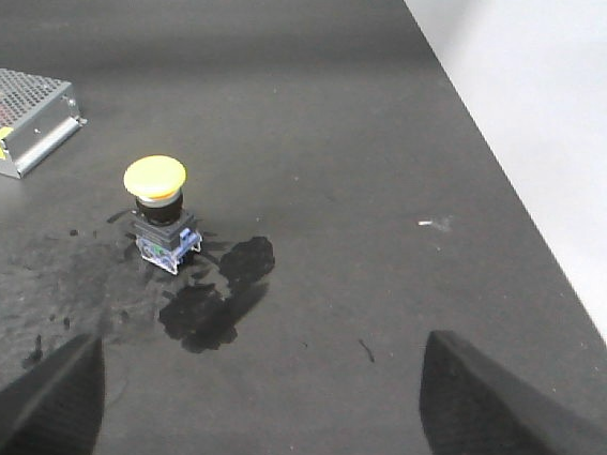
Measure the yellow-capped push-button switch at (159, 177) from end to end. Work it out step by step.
Physical size ≈ 3.8 cm
Edge pixels: (124, 177), (185, 177)
Apparent size = 185 − 124 = 61 px
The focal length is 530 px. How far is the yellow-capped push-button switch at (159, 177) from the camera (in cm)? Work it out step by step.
Depth = focal length × physical size ÷ apparent size = 530 × 3.8 ÷ 61 = 33.0 cm
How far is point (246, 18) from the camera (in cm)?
68.8
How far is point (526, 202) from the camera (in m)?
0.417
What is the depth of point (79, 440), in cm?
10.6
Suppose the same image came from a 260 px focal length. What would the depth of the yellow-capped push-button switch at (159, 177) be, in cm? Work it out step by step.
Depth = focal length × physical size ÷ apparent size = 260 × 3.8 ÷ 61 = 16.2 cm
